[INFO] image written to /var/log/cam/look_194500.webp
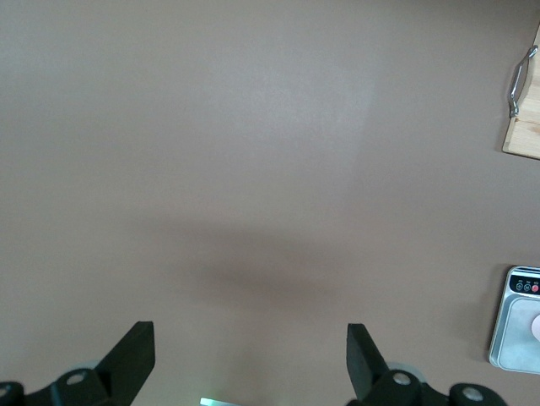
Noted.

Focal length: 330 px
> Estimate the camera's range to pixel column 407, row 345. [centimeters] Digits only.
63.9
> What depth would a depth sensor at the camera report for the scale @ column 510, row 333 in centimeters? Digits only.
59.6
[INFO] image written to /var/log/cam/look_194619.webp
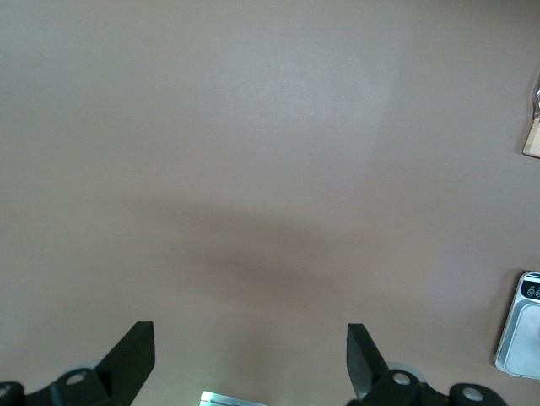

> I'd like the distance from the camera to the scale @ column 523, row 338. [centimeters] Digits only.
58.8
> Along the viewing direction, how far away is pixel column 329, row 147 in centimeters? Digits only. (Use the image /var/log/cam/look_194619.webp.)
56.4
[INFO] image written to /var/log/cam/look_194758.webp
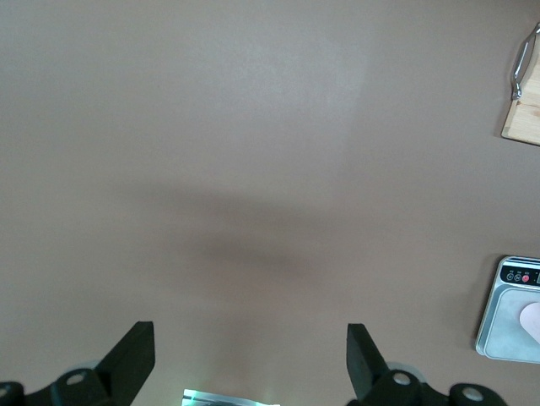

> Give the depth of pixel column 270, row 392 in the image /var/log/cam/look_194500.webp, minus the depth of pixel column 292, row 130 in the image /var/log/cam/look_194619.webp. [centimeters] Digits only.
10.1
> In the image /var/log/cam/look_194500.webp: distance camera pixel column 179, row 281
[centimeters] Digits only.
62.7
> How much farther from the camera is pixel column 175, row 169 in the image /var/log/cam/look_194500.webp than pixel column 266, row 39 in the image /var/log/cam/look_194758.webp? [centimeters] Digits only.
9.2
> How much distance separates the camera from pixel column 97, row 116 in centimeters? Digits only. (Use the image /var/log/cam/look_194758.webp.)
52.6
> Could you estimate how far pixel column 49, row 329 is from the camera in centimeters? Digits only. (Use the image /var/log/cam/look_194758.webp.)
61.4
